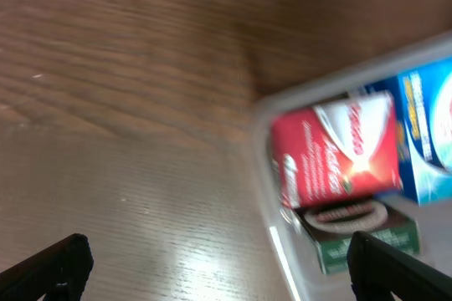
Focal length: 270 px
Prompt: Is the gripper to the right or left of the container near (448,221) in the image?
Response: Left

Prompt: As seen in this image, should the gripper go up or down to move away from the blue box near (433,90)?
Response: Down

Prompt: the move from the blue box near (433,90) to the container near (448,221) in camera left/right, up/down, forward/back? Roughly is fine.
Response: 0.05 meters right, 0.10 meters down and 0.04 meters forward

